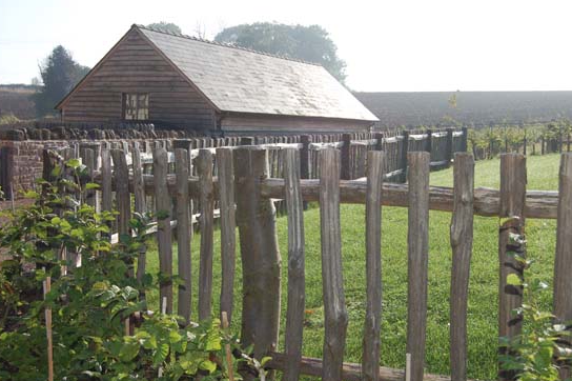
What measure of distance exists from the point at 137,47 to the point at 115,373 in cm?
2221

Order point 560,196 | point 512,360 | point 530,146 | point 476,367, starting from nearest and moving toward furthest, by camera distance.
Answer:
point 512,360, point 560,196, point 476,367, point 530,146

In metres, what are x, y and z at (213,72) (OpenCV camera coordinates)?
(-2.89, -4.75, 23.94)

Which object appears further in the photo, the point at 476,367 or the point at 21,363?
the point at 476,367

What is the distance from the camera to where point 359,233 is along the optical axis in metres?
8.98

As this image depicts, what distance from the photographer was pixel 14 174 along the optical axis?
14.5 m

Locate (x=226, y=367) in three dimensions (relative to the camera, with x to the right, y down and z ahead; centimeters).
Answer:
(-25, 74, 250)

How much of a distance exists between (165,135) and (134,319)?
12316 millimetres

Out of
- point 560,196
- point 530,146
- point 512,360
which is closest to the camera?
point 512,360

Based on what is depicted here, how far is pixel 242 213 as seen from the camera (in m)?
3.66

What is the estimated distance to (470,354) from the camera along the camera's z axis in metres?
4.58

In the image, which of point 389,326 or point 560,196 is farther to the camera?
point 389,326

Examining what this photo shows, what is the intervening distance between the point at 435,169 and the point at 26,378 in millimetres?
21181

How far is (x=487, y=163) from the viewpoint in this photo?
23.4 meters

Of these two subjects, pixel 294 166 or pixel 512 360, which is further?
pixel 294 166

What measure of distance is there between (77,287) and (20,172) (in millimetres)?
12920

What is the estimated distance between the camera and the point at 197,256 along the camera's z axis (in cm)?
825

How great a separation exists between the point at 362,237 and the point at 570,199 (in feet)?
19.4

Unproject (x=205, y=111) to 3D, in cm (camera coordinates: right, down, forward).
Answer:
(-296, -293, 2199)

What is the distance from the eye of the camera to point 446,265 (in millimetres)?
6778

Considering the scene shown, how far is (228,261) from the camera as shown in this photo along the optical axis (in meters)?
3.71

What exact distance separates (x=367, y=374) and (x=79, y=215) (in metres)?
1.87

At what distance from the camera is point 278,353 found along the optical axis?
356cm
